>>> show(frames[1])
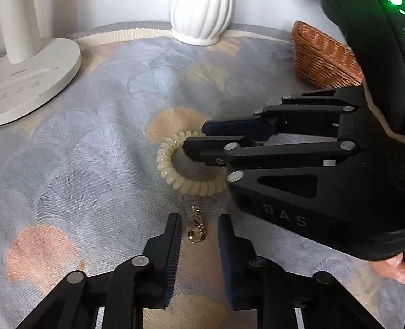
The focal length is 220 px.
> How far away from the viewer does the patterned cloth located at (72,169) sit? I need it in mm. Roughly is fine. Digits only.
132
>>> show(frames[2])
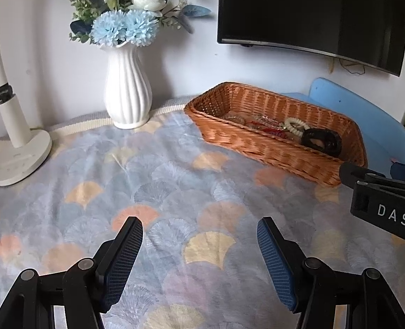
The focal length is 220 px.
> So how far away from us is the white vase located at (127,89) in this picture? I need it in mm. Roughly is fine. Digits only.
342
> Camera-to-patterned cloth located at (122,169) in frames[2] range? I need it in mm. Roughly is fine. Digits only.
311
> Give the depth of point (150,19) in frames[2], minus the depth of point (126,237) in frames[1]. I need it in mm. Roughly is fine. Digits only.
160
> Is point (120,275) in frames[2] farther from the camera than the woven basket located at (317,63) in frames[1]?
no
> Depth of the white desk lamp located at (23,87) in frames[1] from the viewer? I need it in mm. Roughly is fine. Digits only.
150
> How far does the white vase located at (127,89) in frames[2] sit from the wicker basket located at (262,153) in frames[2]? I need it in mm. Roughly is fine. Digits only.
245
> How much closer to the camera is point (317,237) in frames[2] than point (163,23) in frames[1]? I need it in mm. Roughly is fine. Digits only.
68
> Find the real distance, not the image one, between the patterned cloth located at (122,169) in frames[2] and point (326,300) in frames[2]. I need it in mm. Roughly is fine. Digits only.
307
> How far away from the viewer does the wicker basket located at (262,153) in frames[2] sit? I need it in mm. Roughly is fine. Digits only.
310
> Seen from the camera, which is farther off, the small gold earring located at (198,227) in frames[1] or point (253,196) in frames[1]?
small gold earring located at (198,227) in frames[1]
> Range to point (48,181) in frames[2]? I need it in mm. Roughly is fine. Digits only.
280
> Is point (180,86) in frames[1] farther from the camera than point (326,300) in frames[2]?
yes
